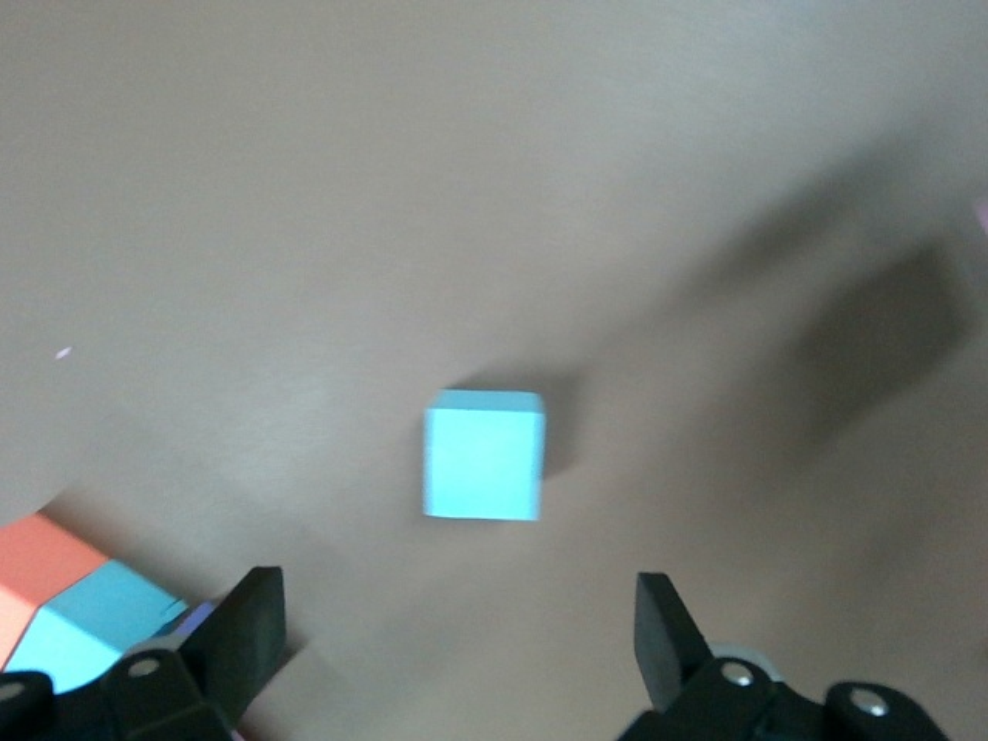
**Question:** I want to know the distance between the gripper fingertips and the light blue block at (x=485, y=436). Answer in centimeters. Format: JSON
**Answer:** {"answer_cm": 16.1}

